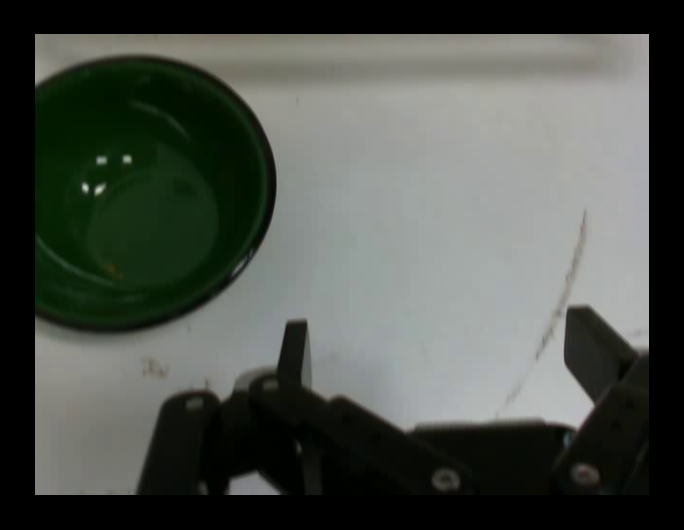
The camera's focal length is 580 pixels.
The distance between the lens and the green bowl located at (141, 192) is 335mm.
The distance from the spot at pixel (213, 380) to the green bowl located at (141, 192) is 115mm.
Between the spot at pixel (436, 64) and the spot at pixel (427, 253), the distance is 132mm.
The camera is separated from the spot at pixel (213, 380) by 315mm.
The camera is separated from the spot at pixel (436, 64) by 385mm.
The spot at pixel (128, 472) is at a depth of 300mm.
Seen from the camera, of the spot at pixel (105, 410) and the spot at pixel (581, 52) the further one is the spot at pixel (581, 52).
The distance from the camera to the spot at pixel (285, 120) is 366mm.
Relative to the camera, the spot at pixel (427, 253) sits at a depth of 344mm.
